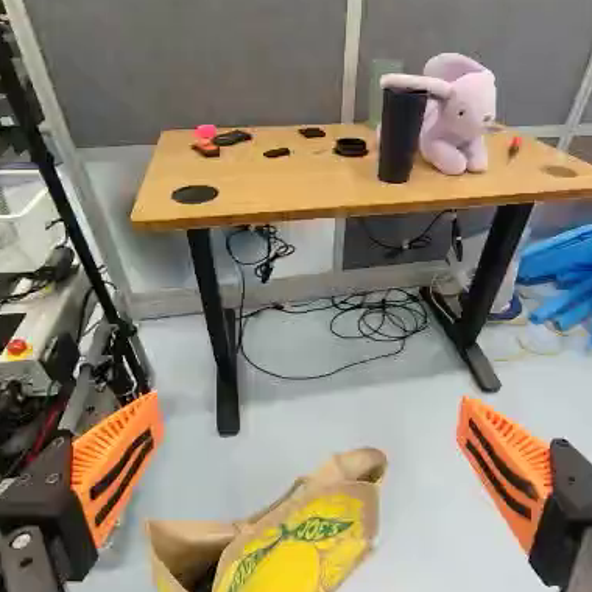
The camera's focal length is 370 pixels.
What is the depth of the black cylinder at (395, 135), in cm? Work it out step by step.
True span ≈ 7.4 cm
Edges: (380, 134), (417, 137)
Apparent span = √((417 - 380)² + (137 - 134)²) = 37 px
Distance = focal length · true span / apparent span = 370 · 7.4 / 37 = 74.0 cm
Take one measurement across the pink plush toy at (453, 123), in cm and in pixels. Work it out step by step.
True span ≈ 28.1 cm
Edges: (430, 60), (471, 171)
Apparent span = √((471 - 430)² + (171 - 60)²) = 118 px
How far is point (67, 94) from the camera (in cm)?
102.2
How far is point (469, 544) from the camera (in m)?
0.906
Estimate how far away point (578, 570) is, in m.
0.096
